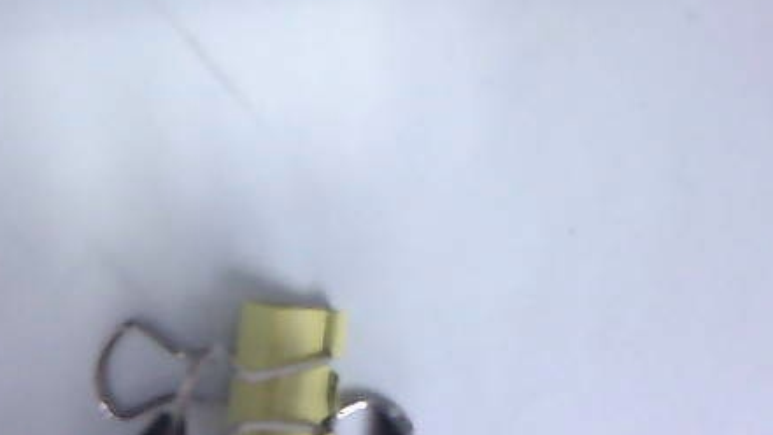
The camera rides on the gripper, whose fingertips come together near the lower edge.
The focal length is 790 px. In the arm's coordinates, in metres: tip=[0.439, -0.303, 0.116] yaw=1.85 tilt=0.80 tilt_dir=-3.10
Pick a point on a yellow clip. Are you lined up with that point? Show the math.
Yellow clip: pixel (283, 397)
Spot straight below the gripper: (253, 413)
Offset right in the image ≈ 0.004 m
Offset up in the image ≈ 0.002 m
Image right, in the arm's axes = (cos(yaw), sin(yaw)) = (cos(1.85), sin(1.85)) = (-0.276, 0.961)
Image up, in the arm's axes = (-sin(yaw), cos(yaw)) = (-0.961, -0.276)
Move = offset right × image right + offset up × image up = 0.004 × (-0.276, 0.961) + 0.002 × (-0.961, -0.276) = (-0.003, 0.003) m
Goal = tip + move = (0.439, -0.303) + (-0.003, 0.003) = (0.436, -0.300) m
Distance to move = √((-0.003)² + 0.003²) = 0.004 m
Lined up (within 0.02 m)? 0.004 < 0.02, so yes
